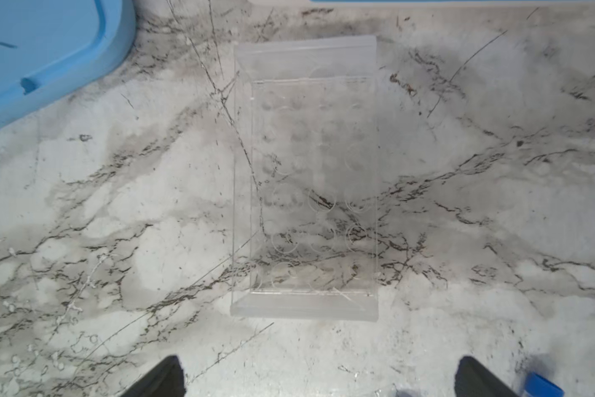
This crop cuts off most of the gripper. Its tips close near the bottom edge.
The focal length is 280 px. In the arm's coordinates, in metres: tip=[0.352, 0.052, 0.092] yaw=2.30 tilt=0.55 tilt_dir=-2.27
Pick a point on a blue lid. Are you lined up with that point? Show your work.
Blue lid: at (547, 395)
Where the gripper would land: (329, 311)
Offset right in the picture ≈ 0.115 m
Offset up in the picture ≈ -0.036 m
Picture right, in the arm's axes = (cos(yaw), sin(yaw)) = (cos(2.30), sin(2.30)) = (-0.666, 0.746)
Picture up, in the arm's axes = (-sin(yaw), cos(yaw)) = (-0.746, -0.666)
Move = offset right × picture right + offset up × picture up = 0.115 × (-0.666, 0.746) + (-0.036) × (-0.746, -0.666) = (-0.050, 0.110) m
New position = tip + move = (0.352, 0.052) + (-0.050, 0.110) = (0.302, 0.162) m
Distance to move = √((-0.050)² + 0.110²) = 0.121 m
Lined up (within 0.02 m)? 0.121 ≥ 0.02, so no
